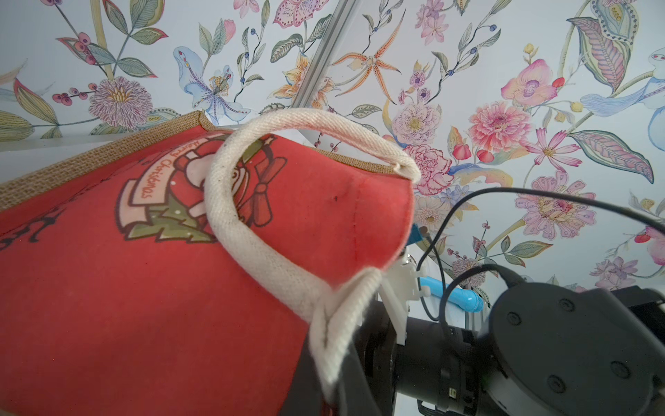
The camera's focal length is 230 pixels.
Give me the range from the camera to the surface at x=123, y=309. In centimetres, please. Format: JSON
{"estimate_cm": 9.8}
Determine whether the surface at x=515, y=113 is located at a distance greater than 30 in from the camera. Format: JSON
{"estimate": false}
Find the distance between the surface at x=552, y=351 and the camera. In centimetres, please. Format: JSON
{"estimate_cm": 11.3}
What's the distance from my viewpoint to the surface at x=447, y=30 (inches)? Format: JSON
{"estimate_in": 21.4}
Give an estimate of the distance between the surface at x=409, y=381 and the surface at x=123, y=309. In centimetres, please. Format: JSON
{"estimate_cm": 18.2}
